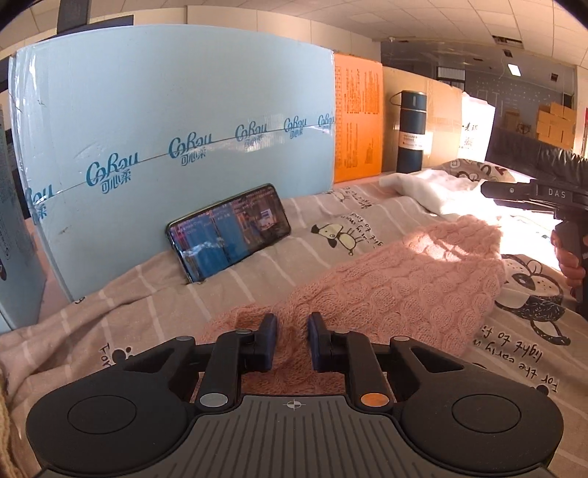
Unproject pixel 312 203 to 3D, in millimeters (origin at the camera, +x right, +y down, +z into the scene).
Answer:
(26, -75, 410)

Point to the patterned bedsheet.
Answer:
(331,217)

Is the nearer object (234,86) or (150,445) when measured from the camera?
(150,445)

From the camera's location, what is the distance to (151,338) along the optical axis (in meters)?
0.204

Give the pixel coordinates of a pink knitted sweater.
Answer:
(404, 279)

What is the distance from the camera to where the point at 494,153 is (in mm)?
1539

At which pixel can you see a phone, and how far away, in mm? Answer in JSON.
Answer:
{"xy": [228, 235], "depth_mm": 309}

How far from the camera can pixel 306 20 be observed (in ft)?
11.874

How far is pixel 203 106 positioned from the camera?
251mm

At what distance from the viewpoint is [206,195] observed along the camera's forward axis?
295mm

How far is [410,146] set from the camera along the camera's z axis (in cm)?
58.8

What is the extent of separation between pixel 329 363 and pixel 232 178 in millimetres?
273

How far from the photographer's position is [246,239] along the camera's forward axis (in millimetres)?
324

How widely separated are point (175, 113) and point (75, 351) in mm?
238

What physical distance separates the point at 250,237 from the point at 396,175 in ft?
1.015

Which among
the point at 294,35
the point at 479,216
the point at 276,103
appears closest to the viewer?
the point at 276,103

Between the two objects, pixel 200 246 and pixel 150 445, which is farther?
pixel 200 246

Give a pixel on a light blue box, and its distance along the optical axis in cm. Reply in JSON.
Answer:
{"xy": [176, 147], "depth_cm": 24.6}

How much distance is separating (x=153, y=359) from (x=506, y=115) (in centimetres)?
701.3

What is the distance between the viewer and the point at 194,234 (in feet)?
0.923

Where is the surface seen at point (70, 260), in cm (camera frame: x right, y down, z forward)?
(-20.4, 0.6, 18.7)
